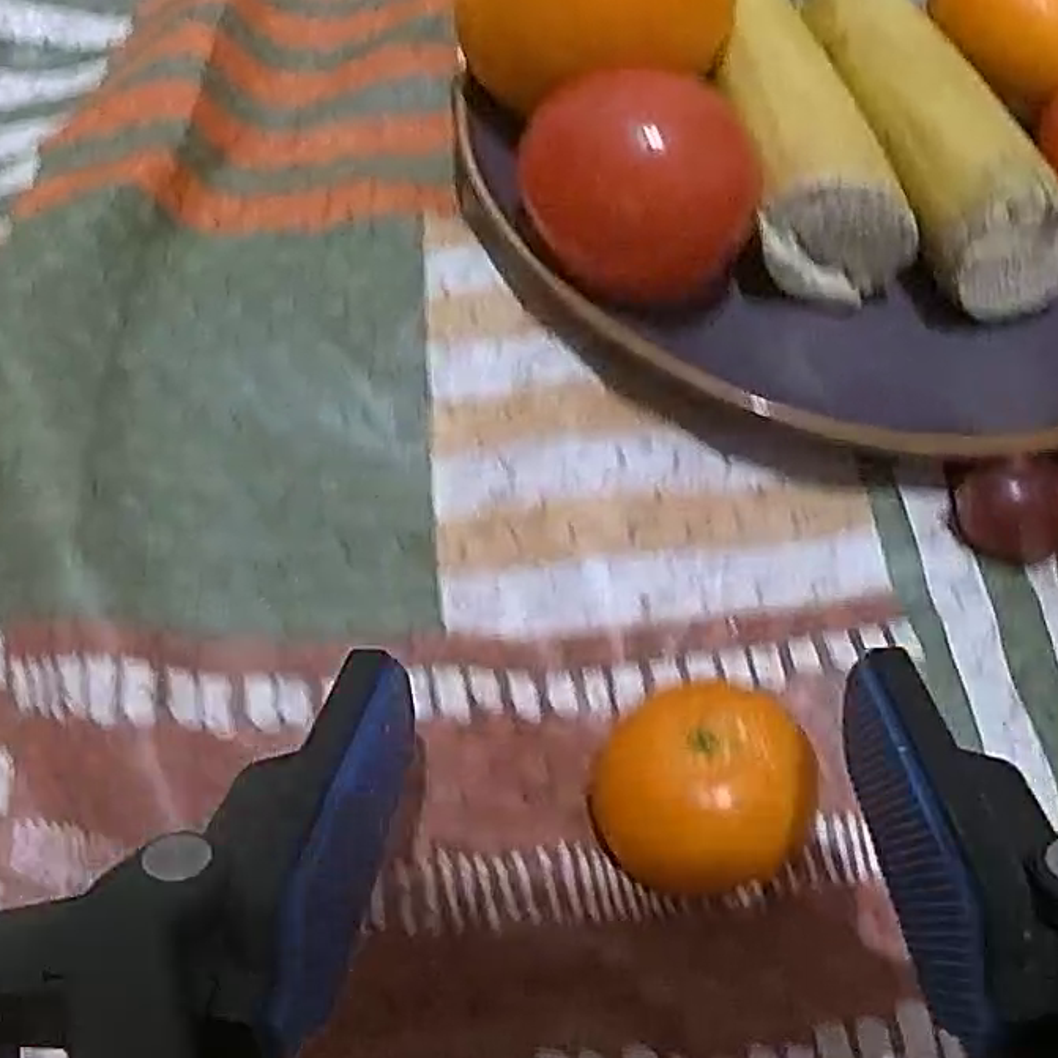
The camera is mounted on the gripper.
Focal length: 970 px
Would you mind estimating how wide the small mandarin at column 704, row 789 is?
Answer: approximately 3 centimetres
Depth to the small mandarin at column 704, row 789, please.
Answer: approximately 13 centimetres
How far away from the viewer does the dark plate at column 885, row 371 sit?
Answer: approximately 19 centimetres
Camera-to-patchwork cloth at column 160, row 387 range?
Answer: approximately 17 centimetres
